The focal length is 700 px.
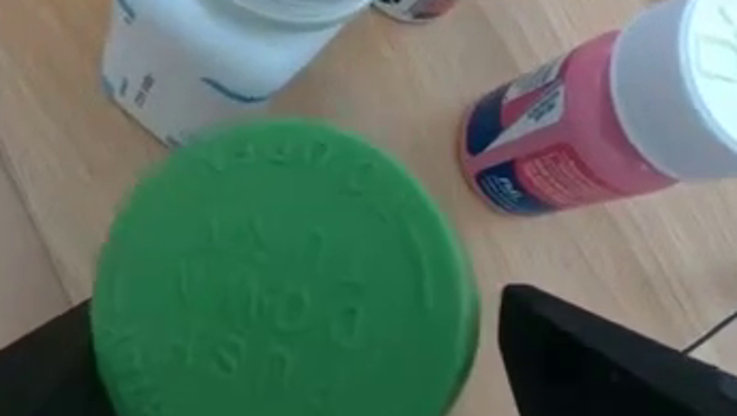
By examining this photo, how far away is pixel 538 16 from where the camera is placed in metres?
0.219

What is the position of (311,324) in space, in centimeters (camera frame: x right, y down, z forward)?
(-0.6, 1.3, 7.5)

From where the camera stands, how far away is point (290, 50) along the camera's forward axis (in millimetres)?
117

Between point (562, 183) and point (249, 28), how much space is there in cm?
8.8

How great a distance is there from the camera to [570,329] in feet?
0.302

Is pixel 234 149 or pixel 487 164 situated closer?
pixel 234 149

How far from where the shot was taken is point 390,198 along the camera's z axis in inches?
3.12

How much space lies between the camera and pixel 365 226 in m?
0.078

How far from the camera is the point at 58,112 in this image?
0.157 metres

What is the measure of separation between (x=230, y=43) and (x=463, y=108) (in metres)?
0.103

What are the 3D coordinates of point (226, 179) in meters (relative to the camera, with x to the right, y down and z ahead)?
(-0.016, -0.003, 0.078)

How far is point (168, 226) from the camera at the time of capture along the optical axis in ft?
0.252

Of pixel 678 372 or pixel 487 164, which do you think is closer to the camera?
pixel 678 372

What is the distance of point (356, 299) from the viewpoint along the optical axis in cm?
7.6

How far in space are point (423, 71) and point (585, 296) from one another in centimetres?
8.0

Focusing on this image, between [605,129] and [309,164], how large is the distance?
0.282ft

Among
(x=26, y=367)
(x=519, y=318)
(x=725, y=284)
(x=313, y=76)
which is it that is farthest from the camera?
(x=725, y=284)

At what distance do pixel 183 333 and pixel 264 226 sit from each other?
0.049ft

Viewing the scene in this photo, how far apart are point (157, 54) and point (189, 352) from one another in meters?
0.069

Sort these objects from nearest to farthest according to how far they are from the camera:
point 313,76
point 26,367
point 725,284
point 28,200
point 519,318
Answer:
1. point 26,367
2. point 519,318
3. point 28,200
4. point 313,76
5. point 725,284

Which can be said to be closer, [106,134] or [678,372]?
[678,372]

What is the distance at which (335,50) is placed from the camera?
19.0cm

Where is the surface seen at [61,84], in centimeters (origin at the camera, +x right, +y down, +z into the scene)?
(-7.4, -3.0, 15.8)
